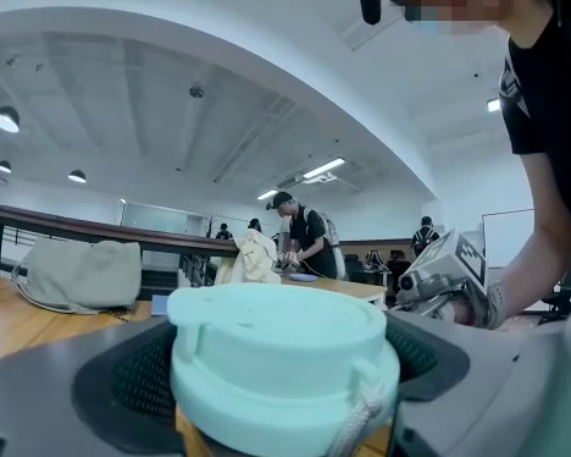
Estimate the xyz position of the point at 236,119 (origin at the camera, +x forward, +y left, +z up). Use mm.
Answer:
(3219, 967, 2134)

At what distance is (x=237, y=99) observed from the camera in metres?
2.748

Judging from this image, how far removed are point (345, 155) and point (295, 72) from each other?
297.2 cm

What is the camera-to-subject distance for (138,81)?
2.116m

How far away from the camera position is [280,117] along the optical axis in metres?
2.948

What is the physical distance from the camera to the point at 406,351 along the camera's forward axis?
0.068 meters

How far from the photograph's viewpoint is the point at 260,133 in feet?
11.360

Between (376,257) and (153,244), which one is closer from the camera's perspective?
(153,244)

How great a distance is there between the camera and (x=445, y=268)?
0.157 metres

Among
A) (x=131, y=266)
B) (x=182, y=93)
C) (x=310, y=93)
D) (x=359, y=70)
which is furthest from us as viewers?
(x=182, y=93)

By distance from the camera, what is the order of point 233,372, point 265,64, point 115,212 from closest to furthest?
point 233,372
point 265,64
point 115,212

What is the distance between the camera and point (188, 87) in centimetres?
242.0

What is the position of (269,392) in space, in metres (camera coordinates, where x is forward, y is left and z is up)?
(0.057, 0.006, -0.062)

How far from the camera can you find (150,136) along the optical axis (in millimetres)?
3596

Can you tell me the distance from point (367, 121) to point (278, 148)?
2686mm

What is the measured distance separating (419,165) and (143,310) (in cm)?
320.6

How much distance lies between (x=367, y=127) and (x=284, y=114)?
1.853 metres

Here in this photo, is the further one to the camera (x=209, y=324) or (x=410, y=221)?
(x=410, y=221)

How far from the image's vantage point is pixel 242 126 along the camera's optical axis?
3.409 metres

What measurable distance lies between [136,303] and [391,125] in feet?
8.656

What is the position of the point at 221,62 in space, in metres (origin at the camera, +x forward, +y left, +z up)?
(0.928, 0.423, 1.088)

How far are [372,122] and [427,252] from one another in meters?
1.874

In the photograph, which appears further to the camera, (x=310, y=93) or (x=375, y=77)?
(x=375, y=77)
